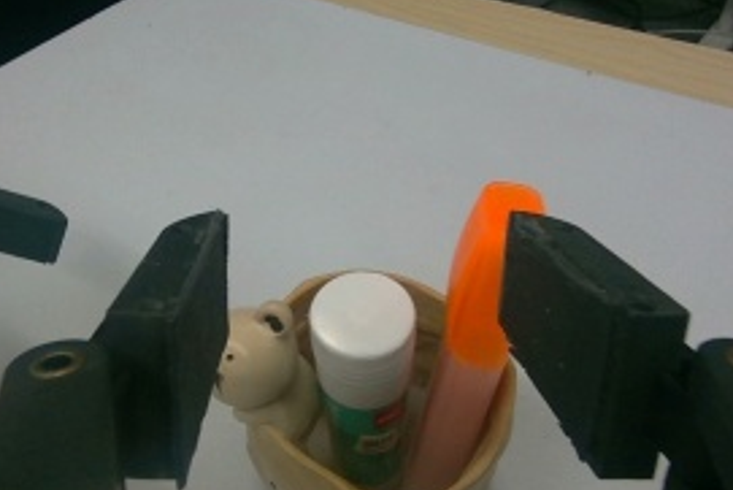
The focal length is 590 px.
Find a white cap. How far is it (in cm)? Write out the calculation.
Pixel: (363, 318)
Endpoints: (362, 272), (362, 407)
Size in pixels = 407 - 272 = 135 px
True size ≈ 3.4 cm
Distance = focal length · true size / size in pixels = 590 · 3.4 / 135 = 14.9 cm
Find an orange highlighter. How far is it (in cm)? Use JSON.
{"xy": [474, 345], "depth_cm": 14.0}
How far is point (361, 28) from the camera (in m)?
0.449
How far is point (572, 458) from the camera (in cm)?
21.1
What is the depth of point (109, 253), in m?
0.317
